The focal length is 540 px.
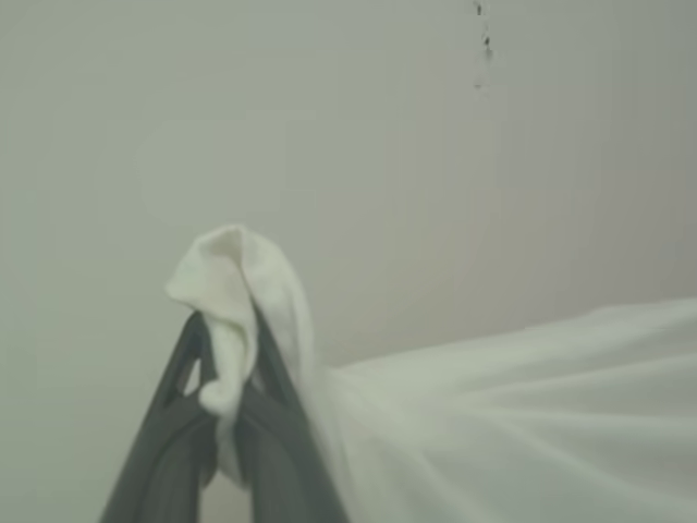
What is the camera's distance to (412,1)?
48.6cm

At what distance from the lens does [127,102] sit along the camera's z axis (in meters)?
0.391

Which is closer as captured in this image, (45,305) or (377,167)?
(45,305)

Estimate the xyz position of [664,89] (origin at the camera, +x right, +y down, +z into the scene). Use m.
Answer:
(0.264, -0.146, 0.509)

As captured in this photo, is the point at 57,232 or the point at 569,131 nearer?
the point at 57,232

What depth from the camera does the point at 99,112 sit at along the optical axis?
383mm

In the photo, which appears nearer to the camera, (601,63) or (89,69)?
(89,69)

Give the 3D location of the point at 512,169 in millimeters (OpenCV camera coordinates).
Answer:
(138, -80, 500)

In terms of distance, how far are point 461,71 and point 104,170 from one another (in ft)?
1.024

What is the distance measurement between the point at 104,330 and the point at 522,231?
365mm

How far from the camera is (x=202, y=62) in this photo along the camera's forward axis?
413 millimetres

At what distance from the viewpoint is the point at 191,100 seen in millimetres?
408

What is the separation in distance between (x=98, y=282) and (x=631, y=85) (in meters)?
0.478

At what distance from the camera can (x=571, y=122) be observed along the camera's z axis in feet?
1.669

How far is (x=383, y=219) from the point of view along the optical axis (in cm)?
47.0

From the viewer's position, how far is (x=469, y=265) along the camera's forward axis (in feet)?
1.608

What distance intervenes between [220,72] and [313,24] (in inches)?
3.51
